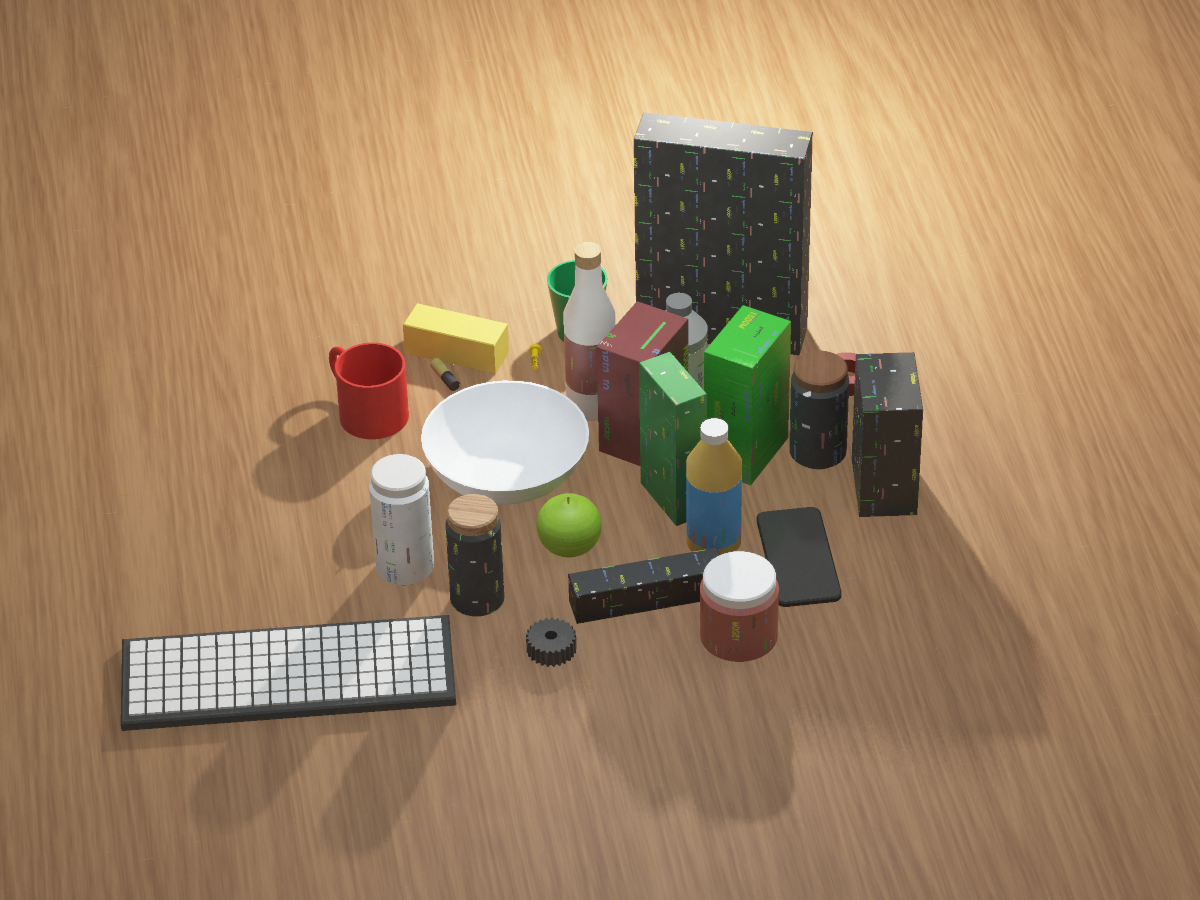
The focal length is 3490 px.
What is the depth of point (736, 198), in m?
4.03
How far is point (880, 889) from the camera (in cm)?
353.5
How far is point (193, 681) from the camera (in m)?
3.75
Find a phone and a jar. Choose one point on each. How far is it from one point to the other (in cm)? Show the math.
Phone: at (799, 556), depth ≈ 389.5 cm
Jar: at (739, 607), depth ≈ 372.6 cm
Offset across the image ≈ 8.9 cm
Depth offset = 389.5 − 372.6 = 16.9 cm
Distance = √(offset across the image² + depth offset²) = √(8.9² + 16.9²) = 19.1 cm
